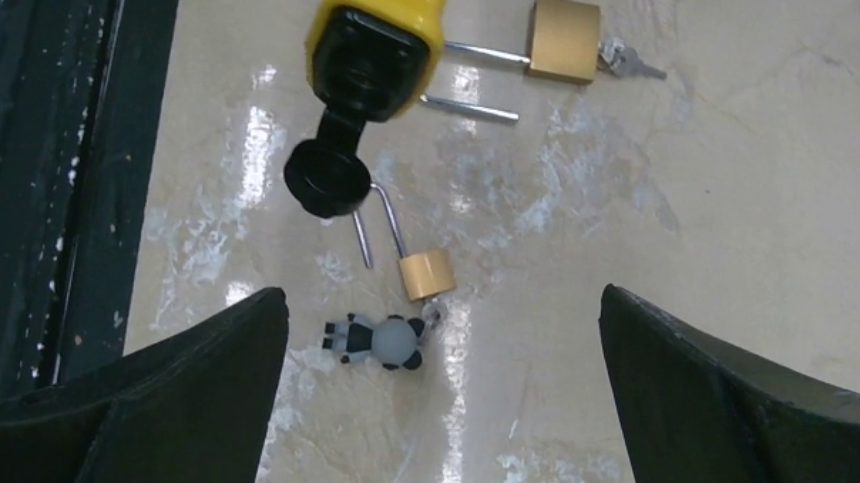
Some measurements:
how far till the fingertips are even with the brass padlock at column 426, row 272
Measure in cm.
Roughly 11 cm.
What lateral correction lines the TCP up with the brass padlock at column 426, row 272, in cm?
That's 1 cm left.
